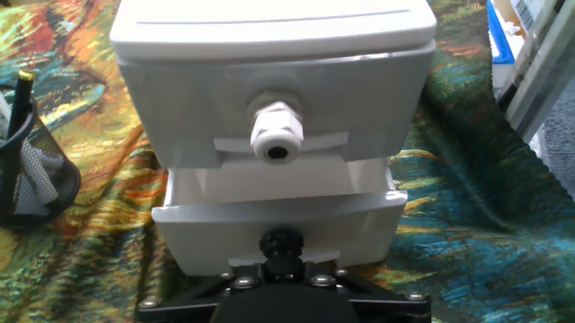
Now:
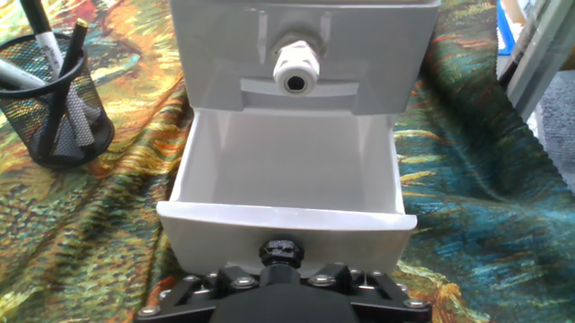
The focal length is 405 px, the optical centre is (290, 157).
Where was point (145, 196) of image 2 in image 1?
[118, 257]
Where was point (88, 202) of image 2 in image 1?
[55, 272]
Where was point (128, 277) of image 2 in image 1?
out of view
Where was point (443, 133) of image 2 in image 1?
[439, 150]
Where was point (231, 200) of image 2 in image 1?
hidden
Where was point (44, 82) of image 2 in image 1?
out of view
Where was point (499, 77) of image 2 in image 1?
[496, 98]
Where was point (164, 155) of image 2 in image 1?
[138, 204]
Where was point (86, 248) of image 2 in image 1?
out of view
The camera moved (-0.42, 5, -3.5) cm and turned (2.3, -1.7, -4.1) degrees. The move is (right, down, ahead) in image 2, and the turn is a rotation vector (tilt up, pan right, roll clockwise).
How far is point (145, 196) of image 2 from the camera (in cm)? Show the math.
Match in image 1: (118, 257)
Lens distortion: small
Corrected for the turn = (118, 257) rotated by (-2.3, 1.7, 4.1) degrees = (123, 261)
Shift in y = 261 − 196 = 65 px
Pixels from centre = 261 − 157 = 104 px
Depth = (focal length × move down − pixels from centre × move ahead) / shift = (405 × 5 − 104 × (-3.5)) / 65 = (2025 − (-364)) / 65 = 2389 / 65 = 36.8 cm
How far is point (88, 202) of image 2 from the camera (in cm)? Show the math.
Match in image 1: (55, 272)
Lens distortion: small
Corrected for the turn = (55, 272) rotated by (-2.3, 1.7, 4.1) degrees = (60, 271)
Shift in y = 271 − 202 = 69 px
Pixels from centre = 271 − 157 = 114 px
Depth = (focal length × move down − pixels from centre × move ahead) / shift = (405 × 5 − 114 × (-3.5)) / 69 = (2025 − (-399)) / 69 = 2424 / 69 = 35.1 cm
